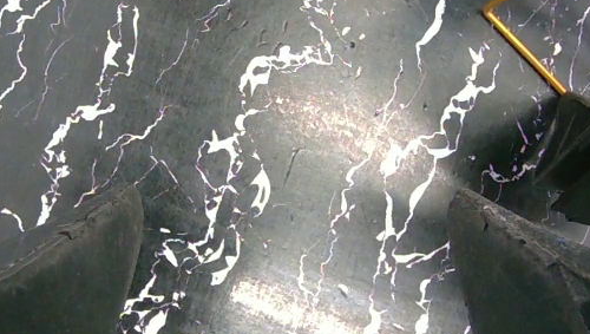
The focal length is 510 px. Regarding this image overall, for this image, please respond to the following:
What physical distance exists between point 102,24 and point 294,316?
22.2 cm

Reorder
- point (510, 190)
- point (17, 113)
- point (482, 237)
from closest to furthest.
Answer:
point (482, 237) < point (17, 113) < point (510, 190)

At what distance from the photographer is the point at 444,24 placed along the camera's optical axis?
344 millimetres

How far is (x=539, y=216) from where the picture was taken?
13.99 inches

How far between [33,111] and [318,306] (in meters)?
0.216

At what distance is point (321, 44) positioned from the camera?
0.333 metres

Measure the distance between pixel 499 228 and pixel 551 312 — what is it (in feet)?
0.085

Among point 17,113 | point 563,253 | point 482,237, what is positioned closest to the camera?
point 563,253

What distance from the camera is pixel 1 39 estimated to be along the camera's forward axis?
30.8 cm

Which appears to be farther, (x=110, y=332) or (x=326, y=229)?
(x=326, y=229)

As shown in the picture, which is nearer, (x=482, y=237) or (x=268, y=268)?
(x=482, y=237)

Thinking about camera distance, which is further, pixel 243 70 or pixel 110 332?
pixel 243 70

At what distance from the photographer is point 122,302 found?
0.453ft

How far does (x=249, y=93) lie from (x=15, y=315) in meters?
0.253

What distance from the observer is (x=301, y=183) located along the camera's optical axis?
1.093 feet

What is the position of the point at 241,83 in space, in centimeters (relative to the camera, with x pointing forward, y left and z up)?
(32.7, 3.4, 5.4)

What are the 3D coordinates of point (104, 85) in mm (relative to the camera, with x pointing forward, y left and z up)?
(316, 119, 51)

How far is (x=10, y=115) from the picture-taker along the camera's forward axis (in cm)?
30.9

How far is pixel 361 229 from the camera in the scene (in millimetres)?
339

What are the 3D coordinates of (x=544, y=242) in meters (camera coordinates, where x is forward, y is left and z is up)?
(0.100, -0.049, -0.015)

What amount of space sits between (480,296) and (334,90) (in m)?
0.228

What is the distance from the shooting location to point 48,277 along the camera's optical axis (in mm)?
97

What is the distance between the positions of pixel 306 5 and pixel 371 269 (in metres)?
0.179
